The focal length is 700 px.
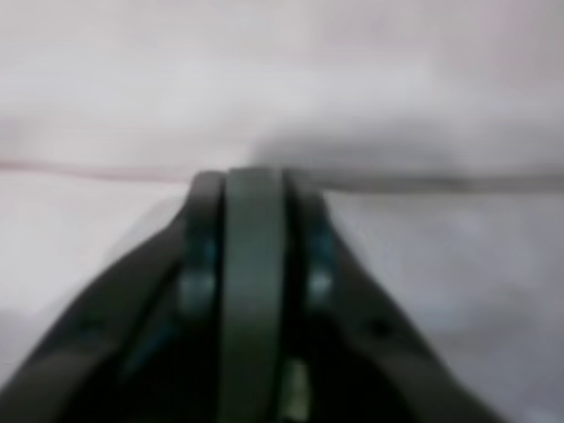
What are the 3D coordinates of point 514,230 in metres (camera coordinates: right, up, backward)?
(0.052, -0.005, -0.160)

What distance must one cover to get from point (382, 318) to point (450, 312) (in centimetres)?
7.1

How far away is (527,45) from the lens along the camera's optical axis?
16.1cm

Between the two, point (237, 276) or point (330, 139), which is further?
point (330, 139)

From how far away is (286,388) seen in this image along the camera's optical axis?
0.098m

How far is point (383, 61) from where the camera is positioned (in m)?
0.155

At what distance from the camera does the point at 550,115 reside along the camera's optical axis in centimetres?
16.1

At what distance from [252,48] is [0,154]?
59mm

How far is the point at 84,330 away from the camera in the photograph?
8.6 centimetres

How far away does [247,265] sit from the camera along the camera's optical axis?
0.096 metres

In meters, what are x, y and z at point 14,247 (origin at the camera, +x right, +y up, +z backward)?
(-0.057, -0.008, -0.148)

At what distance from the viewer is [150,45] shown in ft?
0.505

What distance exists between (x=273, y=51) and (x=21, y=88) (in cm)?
5.4

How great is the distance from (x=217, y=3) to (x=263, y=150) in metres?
0.034

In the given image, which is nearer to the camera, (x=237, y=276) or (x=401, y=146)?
(x=237, y=276)

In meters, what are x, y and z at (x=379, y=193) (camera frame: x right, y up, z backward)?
(0.021, 0.004, -0.159)

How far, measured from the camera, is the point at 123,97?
0.497ft

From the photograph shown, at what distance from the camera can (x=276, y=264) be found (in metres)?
0.097
